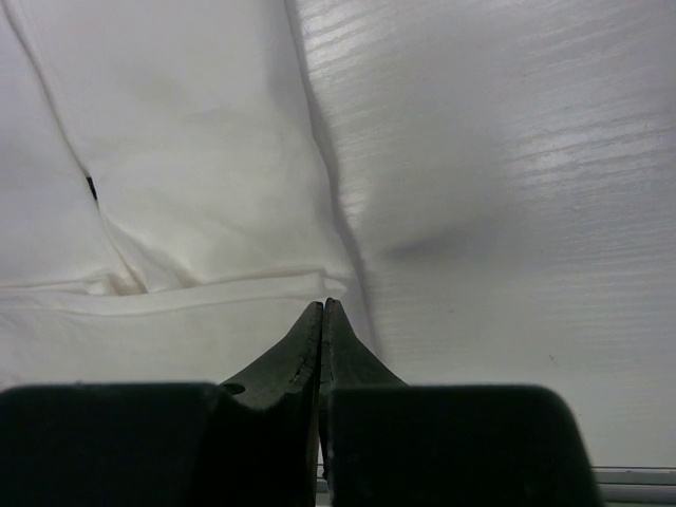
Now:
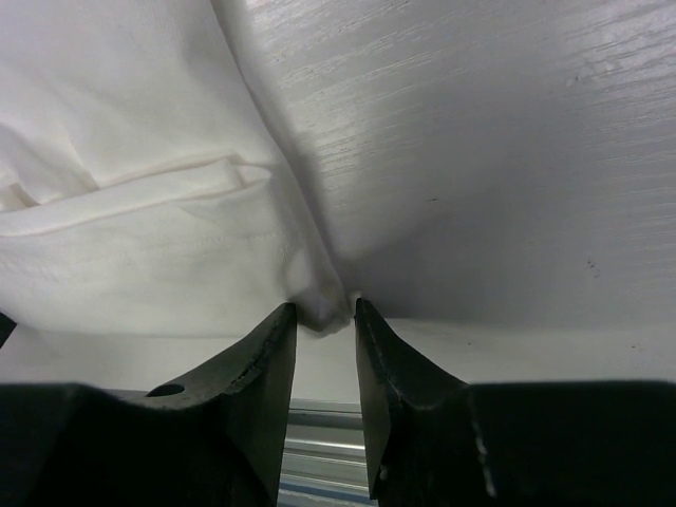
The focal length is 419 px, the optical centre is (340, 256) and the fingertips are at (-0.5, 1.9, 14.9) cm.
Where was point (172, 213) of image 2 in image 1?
[266, 307]
